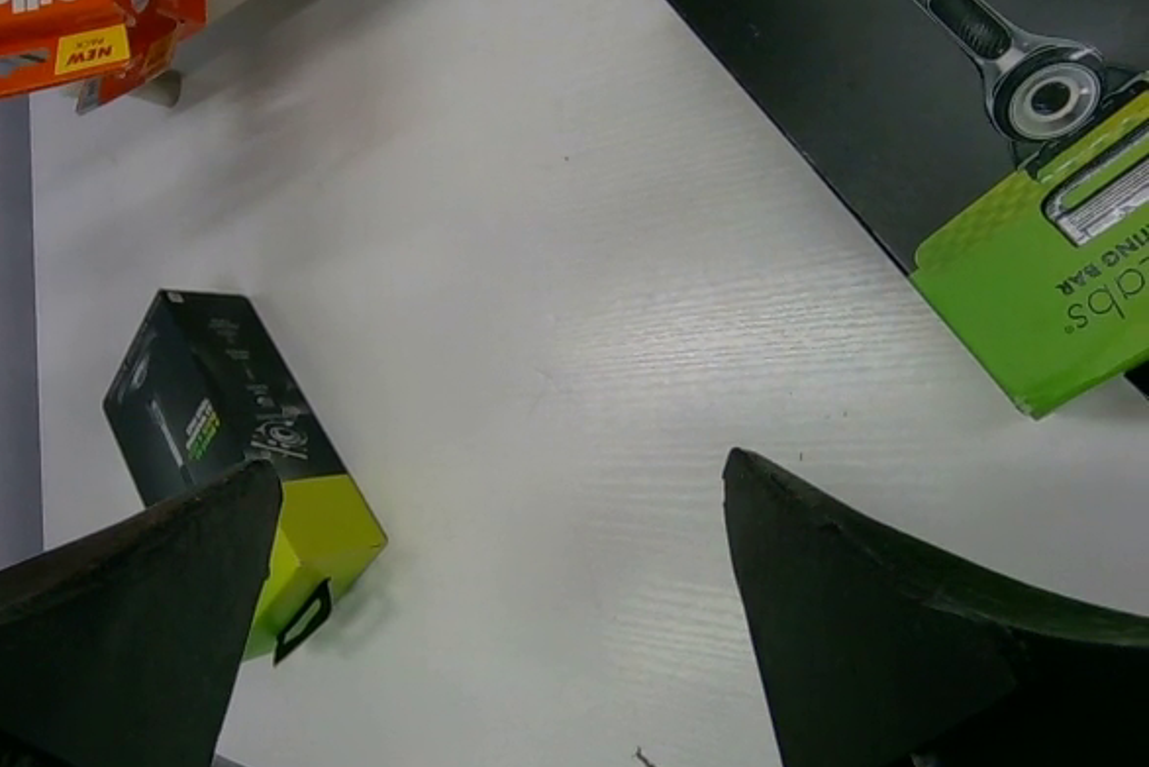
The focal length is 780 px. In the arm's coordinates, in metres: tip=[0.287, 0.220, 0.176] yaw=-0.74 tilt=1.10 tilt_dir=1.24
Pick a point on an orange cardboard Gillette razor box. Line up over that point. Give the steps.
Orange cardboard Gillette razor box: pixel (14, 6)
Going straight down, the gripper lands at: (787, 455)
Error right in the picture ~ -0.231 m
Error up in the picture ~ 0.175 m
Picture right, in the arm's axes = (cos(yaw), sin(yaw)) = (cos(-0.74), sin(-0.74)) = (0.738, -0.674)
Picture up, in the arm's axes = (-sin(yaw), cos(yaw)) = (0.674, 0.738)
Move = error right * picture right + error up * picture up = -0.231 * (0.738, -0.674) + 0.175 * (0.674, 0.738) = (-0.053, 0.285) m
Target = tip + move = (0.287, 0.220) + (-0.053, 0.285) = (0.234, 0.505) m
Length of the move = sqrt((-0.053)**2 + 0.285**2) = 0.290 m
Already lined up (within 0.02 m)? 0.290 >= 0.02, so no
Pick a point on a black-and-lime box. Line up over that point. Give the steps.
Black-and-lime box: pixel (946, 50)
Going straight down, the gripper lands at: (787, 455)
Error right in the picture ~ 0.065 m
Error up in the picture ~ 0.100 m
Picture right, in the arm's axes = (cos(yaw), sin(yaw)) = (cos(-0.74), sin(-0.74)) = (0.738, -0.674)
Picture up, in the arm's axes = (-sin(yaw), cos(yaw)) = (0.674, 0.738)
Move = error right * picture right + error up * picture up = 0.065 * (0.738, -0.674) + 0.100 * (0.674, 0.738) = (0.115, 0.030) m
Target = tip + move = (0.287, 0.220) + (0.115, 0.030) = (0.402, 0.250) m
Length of the move = sqrt(0.115**2 + 0.030**2) = 0.119 m
Already lined up (within 0.02 m)? 0.119 >= 0.02, so no
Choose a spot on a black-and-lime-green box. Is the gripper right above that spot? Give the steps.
Black-and-lime-green box: pixel (204, 399)
Going straight down, the gripper lands at: (787, 455)
Error right in the picture ~ -0.272 m
Error up in the picture ~ 0.028 m
Picture right, in the arm's axes = (cos(yaw), sin(yaw)) = (cos(-0.74), sin(-0.74)) = (0.738, -0.674)
Picture up, in the arm's axes = (-sin(yaw), cos(yaw)) = (0.674, 0.738)
Move = error right * picture right + error up * picture up = -0.272 * (0.738, -0.674) + 0.028 * (0.674, 0.738) = (-0.182, 0.204) m
Target = tip + move = (0.287, 0.220) + (-0.182, 0.204) = (0.105, 0.424) m
Length of the move = sqrt((-0.182)**2 + 0.204**2) = 0.273 m
Lined up (within 0.02 m)? 0.273 >= 0.02, so no
